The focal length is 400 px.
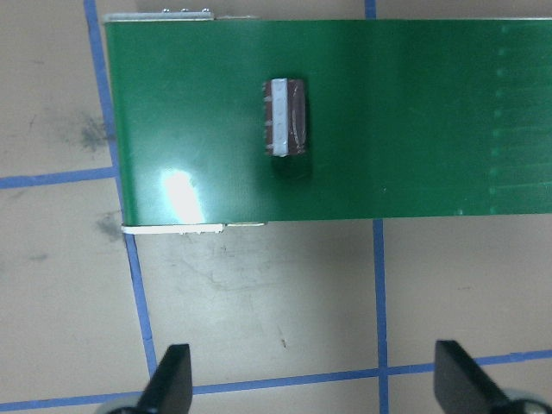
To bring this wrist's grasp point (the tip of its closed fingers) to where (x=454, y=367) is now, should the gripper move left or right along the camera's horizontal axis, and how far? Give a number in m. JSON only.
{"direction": "right", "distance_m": 0.044}

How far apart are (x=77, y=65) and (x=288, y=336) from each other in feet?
1.08

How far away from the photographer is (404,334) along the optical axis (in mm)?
419

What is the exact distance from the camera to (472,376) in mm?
118

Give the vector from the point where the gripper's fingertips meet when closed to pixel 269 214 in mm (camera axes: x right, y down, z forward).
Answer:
(-20, -52, 154)

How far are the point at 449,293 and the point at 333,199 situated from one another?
191 millimetres

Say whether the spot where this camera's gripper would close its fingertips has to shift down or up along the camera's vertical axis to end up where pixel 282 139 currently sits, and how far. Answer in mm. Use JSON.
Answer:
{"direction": "up", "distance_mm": 108}

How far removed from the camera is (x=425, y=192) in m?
0.32

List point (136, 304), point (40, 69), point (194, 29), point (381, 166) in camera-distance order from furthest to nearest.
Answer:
point (136, 304) > point (40, 69) > point (381, 166) > point (194, 29)

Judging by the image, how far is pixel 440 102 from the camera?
30.8cm

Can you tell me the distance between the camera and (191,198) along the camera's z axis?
1.018 ft

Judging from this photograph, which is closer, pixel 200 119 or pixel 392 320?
pixel 200 119

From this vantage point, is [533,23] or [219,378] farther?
[219,378]

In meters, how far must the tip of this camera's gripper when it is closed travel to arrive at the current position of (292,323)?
0.26

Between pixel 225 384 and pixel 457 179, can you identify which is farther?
pixel 225 384

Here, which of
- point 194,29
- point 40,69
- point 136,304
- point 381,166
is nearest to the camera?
point 194,29

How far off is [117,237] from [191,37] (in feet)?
0.67

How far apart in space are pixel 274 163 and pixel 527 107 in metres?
0.20

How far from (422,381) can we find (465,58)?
0.33 meters

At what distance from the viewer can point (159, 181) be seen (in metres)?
0.31

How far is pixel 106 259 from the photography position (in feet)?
1.28

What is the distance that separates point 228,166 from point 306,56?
10.1cm

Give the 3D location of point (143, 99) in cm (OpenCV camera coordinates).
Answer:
(-10.1, -7.9, 29.5)

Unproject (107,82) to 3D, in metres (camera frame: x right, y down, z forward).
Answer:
(-0.155, -0.111, 0.358)

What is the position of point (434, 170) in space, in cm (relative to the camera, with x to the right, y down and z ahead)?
(12.2, -2.9, 31.6)

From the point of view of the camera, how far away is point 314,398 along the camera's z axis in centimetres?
43.0

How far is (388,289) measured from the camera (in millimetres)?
408
